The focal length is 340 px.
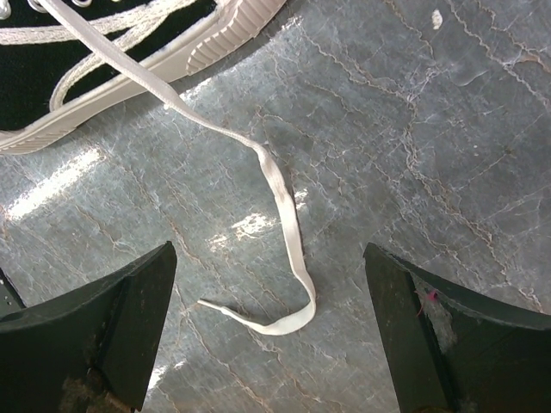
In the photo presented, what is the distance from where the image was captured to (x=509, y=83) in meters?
0.16

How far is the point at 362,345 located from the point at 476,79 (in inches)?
6.48

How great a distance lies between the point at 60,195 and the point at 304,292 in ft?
0.60

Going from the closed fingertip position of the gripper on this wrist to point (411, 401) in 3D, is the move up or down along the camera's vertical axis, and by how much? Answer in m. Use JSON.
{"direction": "down", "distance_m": 0.039}

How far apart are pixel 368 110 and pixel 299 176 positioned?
0.05m

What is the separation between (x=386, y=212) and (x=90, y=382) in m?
0.16

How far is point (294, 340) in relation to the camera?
22.6 centimetres

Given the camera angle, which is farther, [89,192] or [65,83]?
[89,192]

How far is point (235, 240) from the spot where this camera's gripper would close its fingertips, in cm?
7.0

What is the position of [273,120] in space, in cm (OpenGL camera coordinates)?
(0.0, 4.8, -18.8)

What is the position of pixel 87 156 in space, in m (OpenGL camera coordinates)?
(-0.125, 0.034, -0.223)

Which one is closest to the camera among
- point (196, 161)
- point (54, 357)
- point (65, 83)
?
point (54, 357)

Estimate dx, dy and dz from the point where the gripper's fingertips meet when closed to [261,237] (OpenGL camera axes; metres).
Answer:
(-0.006, 0.002, -0.061)

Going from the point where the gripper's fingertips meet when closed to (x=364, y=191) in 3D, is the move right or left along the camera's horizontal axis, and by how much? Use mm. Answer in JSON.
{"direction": "right", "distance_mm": 52}

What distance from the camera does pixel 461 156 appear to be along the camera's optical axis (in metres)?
0.17

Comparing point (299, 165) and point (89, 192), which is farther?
point (89, 192)

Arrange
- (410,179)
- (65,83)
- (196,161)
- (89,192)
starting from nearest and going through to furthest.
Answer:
(65,83) → (410,179) → (196,161) → (89,192)

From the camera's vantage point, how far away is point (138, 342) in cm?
10.9

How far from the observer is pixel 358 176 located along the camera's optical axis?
0.19 meters

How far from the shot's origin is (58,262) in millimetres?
256

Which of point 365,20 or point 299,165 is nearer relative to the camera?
point 365,20

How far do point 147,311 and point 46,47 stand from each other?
120mm

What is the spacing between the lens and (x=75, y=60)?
0.489 feet

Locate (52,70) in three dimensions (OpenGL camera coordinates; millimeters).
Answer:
(-99, 61, -149)

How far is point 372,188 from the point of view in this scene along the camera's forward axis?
186mm

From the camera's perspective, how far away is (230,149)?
0.651 ft

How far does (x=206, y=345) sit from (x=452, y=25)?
24.5 centimetres
